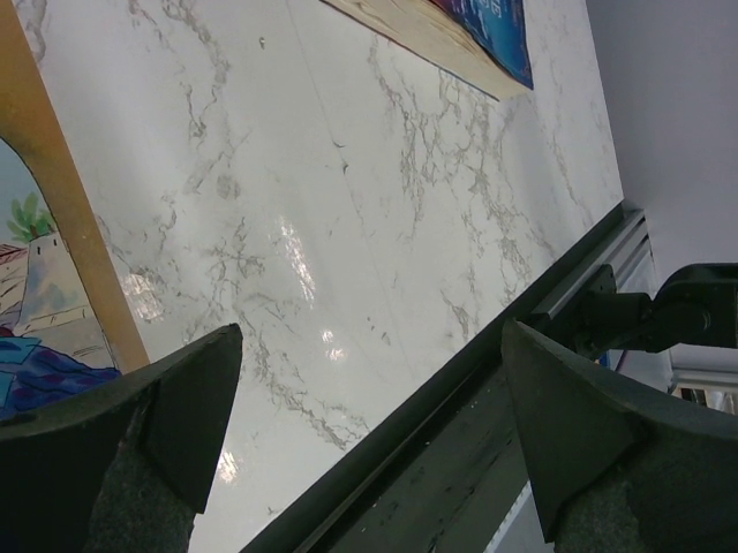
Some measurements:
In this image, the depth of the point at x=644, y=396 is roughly 8.4cm.
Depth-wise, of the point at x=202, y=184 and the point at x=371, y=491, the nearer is the point at x=202, y=184.
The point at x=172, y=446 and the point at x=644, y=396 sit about 9.7cm from each other.
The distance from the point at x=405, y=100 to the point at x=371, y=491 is 27.0cm.
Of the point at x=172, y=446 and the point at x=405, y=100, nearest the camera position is the point at x=172, y=446.
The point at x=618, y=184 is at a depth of 64.6cm.
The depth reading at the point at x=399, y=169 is 31.8cm.
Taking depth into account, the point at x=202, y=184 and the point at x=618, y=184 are 61.6cm apart.
